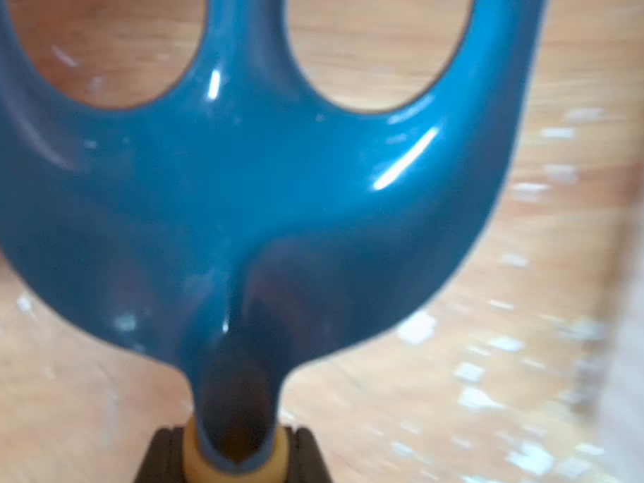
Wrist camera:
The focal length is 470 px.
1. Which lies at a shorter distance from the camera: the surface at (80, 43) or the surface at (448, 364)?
The surface at (80, 43)
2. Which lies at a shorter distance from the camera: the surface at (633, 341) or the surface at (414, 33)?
The surface at (414, 33)
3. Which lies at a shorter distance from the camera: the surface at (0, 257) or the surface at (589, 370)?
The surface at (0, 257)
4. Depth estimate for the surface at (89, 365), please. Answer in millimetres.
118 millimetres
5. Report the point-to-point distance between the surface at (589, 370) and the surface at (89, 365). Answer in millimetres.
189 millimetres
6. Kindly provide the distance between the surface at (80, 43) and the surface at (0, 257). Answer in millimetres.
48 millimetres
